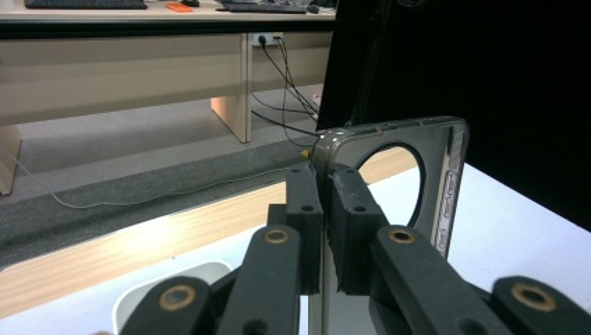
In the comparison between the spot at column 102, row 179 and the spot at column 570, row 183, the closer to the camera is the spot at column 570, row 183.
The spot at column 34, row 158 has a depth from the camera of 160 centimetres.
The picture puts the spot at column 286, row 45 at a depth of 165 centimetres.
